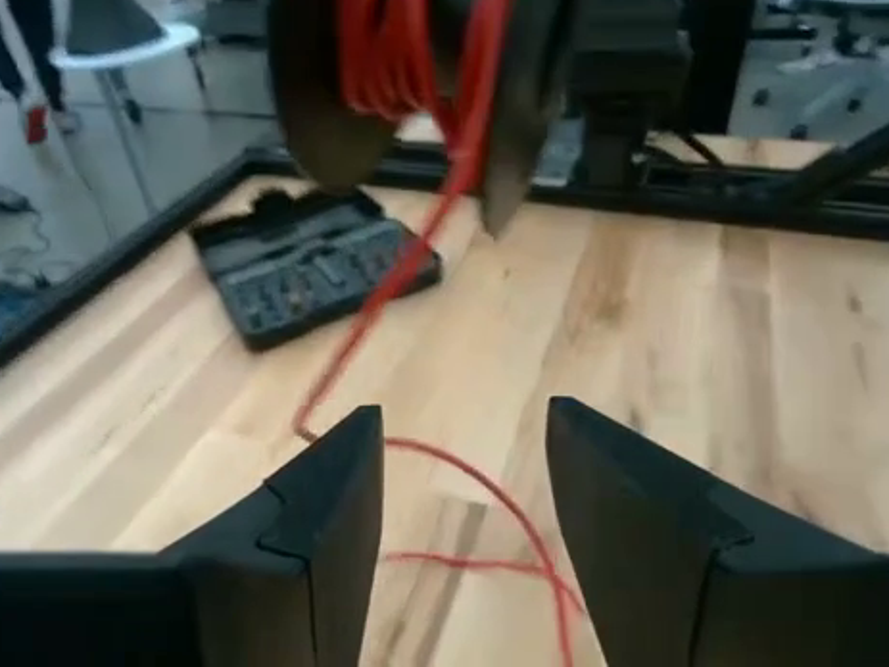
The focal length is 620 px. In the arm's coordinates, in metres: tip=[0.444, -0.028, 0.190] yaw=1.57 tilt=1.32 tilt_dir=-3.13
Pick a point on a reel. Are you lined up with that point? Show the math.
Reel: at (421, 62)
Going straight down, the gripper lands: below the image
Gap right in the image ~ -0.005 m
Gap up in the image ~ 0.022 m
Image right, in the arm's axes = (cos(yaw), sin(yaw)) = (cos(1.57), sin(1.57)) = (0.001, 1.000)
Image up, in the arm's axes = (-sin(yaw), cos(yaw)) = (-1.000, 0.001)
Move = gap right * image right + gap up * image up = -0.005 * (0.001, 1.000) + 0.022 * (-1.000, 0.001) = (-0.022, -0.005) m
New position = tip + move = (0.444, -0.028) + (-0.022, -0.005) = (0.422, -0.033) m
Length of the move = sqrt((-0.022)**2 + (-0.005)**2) = 0.023 m
Lined up (within 0.02 m)? 0.023 >= 0.02, so no
